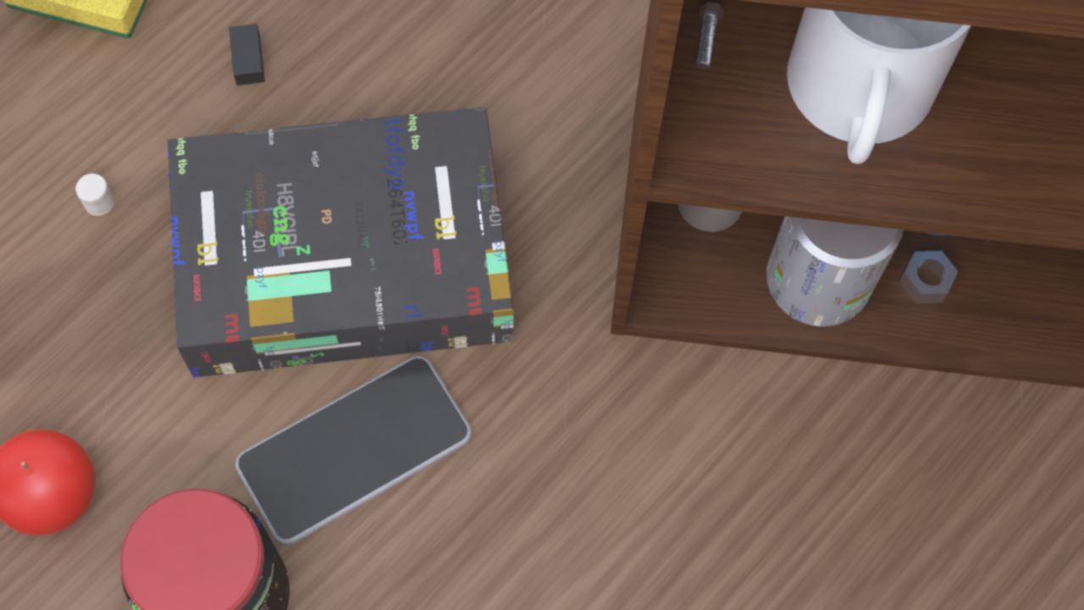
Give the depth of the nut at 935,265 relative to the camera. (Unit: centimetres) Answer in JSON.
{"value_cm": 113}
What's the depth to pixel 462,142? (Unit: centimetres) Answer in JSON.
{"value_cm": 112}
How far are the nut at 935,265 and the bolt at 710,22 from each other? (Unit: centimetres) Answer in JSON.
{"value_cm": 29}
